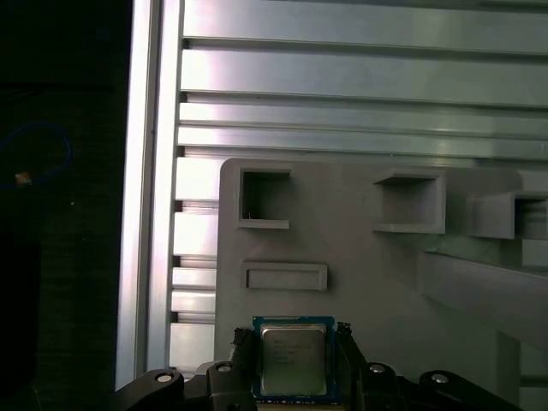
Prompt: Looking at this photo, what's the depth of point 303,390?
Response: approx. 15 cm

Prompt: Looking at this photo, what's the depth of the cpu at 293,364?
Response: approx. 15 cm

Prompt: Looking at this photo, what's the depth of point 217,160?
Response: approx. 25 cm

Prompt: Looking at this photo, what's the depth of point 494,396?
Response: approx. 10 cm

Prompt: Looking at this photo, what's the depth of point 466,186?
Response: approx. 24 cm

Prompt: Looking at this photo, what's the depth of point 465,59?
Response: approx. 25 cm

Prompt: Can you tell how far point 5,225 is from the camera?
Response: approx. 107 cm

